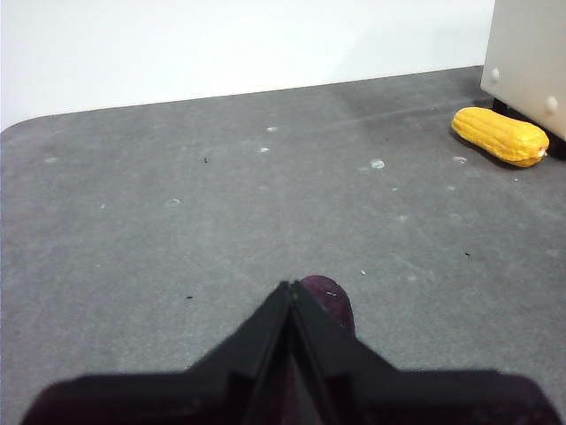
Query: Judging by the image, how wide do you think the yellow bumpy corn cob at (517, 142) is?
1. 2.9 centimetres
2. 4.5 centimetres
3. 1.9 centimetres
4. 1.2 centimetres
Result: 2.
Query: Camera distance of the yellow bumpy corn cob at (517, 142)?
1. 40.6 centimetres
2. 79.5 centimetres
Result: 1.
